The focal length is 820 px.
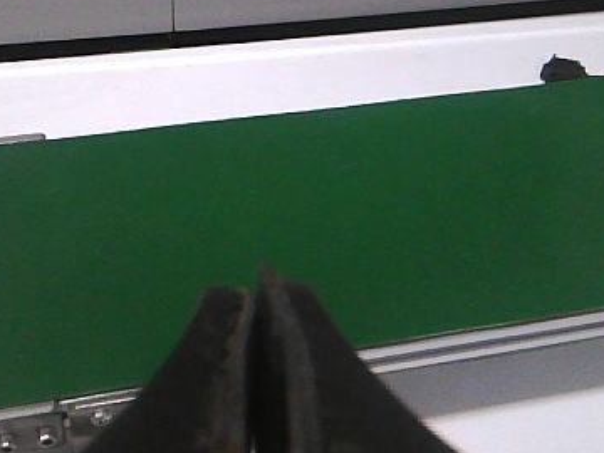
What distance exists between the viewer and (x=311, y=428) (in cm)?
7.6

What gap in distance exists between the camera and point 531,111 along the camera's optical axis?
45.9 cm

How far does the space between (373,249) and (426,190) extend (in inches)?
1.93

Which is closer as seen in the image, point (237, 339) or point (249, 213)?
point (237, 339)

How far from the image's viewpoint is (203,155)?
416mm

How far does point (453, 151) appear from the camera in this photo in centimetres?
43.4

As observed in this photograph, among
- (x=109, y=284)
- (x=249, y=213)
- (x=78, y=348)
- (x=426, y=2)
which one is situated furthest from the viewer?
(x=426, y=2)

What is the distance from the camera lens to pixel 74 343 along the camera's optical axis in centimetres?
33.9

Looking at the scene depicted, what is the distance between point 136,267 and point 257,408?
26.7 cm

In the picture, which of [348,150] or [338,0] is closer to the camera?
[348,150]

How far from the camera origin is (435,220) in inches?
15.78

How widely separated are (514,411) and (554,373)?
33 mm

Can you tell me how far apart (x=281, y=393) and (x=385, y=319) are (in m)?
0.270

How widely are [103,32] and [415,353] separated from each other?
336 mm

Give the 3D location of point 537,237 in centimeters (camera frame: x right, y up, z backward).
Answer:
(11.1, -0.5, -39.8)

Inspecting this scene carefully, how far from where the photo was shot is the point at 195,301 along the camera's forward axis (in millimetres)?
357

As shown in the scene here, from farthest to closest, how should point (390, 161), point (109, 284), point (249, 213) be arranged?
point (390, 161), point (249, 213), point (109, 284)

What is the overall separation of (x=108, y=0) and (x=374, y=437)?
1.702 feet

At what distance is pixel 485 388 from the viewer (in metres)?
0.422

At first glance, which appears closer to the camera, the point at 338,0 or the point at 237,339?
the point at 237,339

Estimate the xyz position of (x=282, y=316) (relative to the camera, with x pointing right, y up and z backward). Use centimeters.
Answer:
(-0.2, -1.1, -10.1)

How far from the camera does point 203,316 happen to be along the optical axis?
0.334 ft

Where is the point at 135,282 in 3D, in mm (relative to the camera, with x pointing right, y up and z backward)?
(-73, -25, -361)
